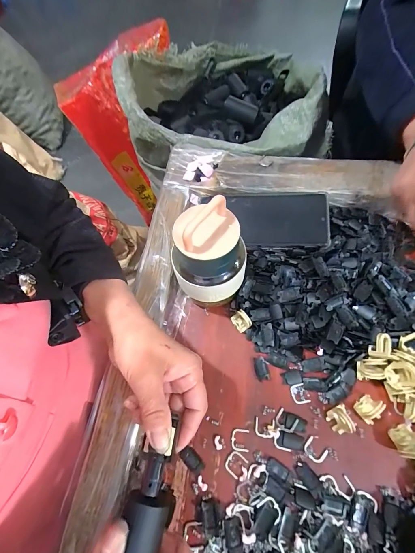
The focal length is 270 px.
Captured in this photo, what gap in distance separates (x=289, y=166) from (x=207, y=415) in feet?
1.075

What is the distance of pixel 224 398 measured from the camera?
27.9 cm

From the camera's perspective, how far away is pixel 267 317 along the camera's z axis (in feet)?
0.965

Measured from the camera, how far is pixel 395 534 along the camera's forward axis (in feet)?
0.726

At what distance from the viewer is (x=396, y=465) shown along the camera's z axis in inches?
9.56

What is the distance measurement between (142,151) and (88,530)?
1.858 feet

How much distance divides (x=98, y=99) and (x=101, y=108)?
0.105 ft

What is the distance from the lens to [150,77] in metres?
0.638

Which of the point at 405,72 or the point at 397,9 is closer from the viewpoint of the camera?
the point at 397,9

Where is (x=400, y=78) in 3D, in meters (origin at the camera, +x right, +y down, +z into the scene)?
(0.320, -0.329, 0.446)

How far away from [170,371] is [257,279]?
147mm

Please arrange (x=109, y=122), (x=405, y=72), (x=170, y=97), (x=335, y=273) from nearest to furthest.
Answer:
(x=335, y=273)
(x=405, y=72)
(x=170, y=97)
(x=109, y=122)

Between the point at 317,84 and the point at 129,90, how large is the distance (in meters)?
0.303

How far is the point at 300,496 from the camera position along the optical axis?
236 millimetres

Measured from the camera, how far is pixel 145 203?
0.976 metres

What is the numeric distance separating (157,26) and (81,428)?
36.19 inches

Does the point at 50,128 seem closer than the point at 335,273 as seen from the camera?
No

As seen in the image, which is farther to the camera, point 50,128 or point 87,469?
point 50,128

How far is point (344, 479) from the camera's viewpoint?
241 millimetres

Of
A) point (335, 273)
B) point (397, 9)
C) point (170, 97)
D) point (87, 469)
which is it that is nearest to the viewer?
point (87, 469)

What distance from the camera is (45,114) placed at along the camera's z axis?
1.493 meters

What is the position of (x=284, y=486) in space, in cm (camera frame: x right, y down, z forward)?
(6.9, 18.8, 24.0)

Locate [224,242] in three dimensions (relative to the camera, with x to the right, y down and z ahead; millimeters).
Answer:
(15, -30, 234)
